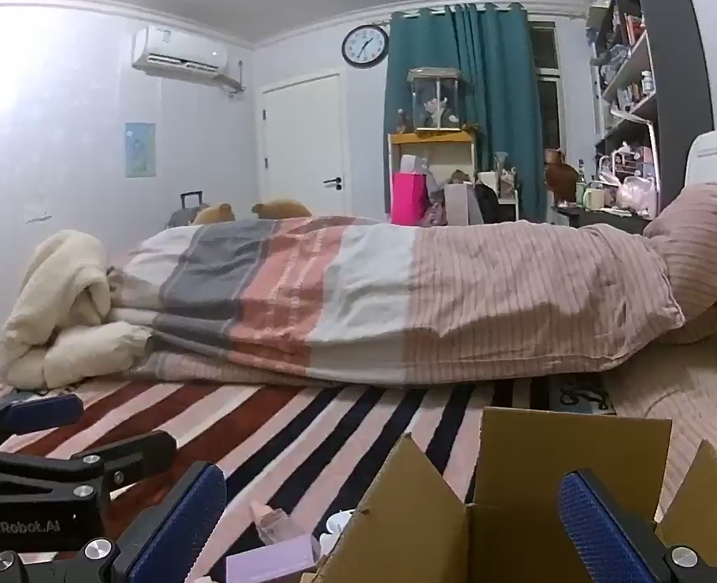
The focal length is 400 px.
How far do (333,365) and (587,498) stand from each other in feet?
1.862

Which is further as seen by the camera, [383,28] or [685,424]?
[383,28]

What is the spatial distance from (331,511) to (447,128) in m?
2.792

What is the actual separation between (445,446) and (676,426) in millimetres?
302

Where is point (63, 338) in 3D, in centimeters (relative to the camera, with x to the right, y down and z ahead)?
(-64.0, 7.2, 68.4)

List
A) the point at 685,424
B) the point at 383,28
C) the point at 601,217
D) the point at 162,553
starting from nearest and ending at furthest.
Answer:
1. the point at 162,553
2. the point at 685,424
3. the point at 601,217
4. the point at 383,28

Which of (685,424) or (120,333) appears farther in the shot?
(120,333)

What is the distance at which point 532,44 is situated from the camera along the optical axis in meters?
2.431

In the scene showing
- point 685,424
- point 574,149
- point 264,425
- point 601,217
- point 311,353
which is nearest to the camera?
point 685,424

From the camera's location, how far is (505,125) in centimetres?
262.2

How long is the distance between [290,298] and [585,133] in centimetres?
280.0

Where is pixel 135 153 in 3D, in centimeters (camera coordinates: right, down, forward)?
(-155.9, -102.4, 236.3)

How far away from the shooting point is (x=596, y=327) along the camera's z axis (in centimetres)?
49.6

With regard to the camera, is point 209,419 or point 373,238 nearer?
point 209,419

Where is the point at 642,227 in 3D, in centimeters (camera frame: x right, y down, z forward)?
(104.6, -28.3, 120.4)

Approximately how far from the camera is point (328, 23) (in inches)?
117.88

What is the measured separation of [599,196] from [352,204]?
7.259 ft

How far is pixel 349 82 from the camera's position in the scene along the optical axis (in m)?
3.086

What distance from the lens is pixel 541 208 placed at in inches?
105.73

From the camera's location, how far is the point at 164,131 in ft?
8.463

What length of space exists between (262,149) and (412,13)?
1.828 meters

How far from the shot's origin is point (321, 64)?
123.27 inches

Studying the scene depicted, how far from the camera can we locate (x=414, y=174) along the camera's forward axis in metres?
2.706
